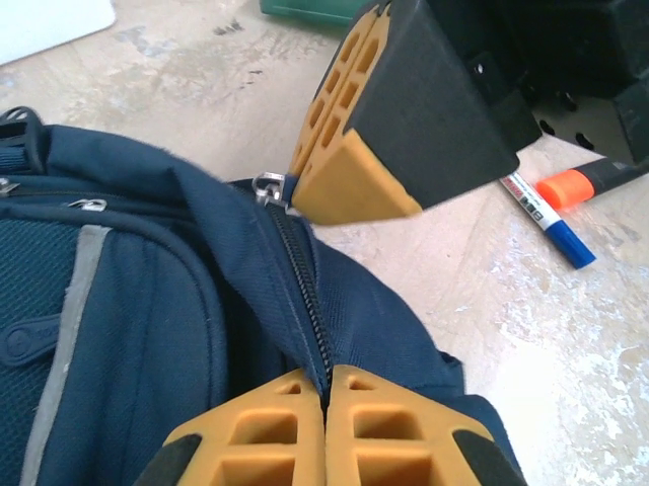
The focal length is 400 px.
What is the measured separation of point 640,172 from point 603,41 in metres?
0.30

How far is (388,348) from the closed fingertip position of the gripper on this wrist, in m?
0.04

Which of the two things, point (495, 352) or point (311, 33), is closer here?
point (495, 352)

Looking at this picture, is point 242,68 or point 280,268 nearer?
point 280,268

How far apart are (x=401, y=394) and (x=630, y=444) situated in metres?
0.22

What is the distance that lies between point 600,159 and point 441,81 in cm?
28.2

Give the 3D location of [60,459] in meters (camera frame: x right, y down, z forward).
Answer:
(-0.067, 0.056, 0.100)

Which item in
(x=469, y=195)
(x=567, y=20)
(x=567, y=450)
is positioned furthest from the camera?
(x=469, y=195)

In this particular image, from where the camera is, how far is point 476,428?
6.3cm

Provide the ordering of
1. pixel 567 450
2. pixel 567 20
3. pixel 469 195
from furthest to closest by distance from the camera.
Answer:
pixel 469 195, pixel 567 450, pixel 567 20

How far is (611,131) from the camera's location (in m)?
0.10

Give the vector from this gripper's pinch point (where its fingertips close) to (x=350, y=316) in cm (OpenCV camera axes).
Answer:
(0.8, -1.1, 2.6)

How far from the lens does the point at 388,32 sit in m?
0.10

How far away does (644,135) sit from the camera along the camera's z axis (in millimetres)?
96

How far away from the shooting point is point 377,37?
0.11 meters

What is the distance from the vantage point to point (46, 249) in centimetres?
13.5

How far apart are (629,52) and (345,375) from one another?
0.09 metres

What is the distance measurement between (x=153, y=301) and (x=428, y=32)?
0.11 meters

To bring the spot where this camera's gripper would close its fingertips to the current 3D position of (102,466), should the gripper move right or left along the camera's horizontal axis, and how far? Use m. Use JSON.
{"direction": "left", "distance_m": 0.058}

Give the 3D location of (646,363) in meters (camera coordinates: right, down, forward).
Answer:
(0.197, 0.075, 0.237)

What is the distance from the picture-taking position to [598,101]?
9.4cm

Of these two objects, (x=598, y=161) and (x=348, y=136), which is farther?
(x=598, y=161)

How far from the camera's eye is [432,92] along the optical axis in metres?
0.10

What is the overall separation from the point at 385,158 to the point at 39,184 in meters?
0.15

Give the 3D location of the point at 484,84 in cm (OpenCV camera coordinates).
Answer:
(4.6, -4.4, 11.0)

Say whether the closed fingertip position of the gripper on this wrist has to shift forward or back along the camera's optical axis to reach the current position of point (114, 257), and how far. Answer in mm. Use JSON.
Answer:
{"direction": "forward", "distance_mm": 38}

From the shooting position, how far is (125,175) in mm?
149
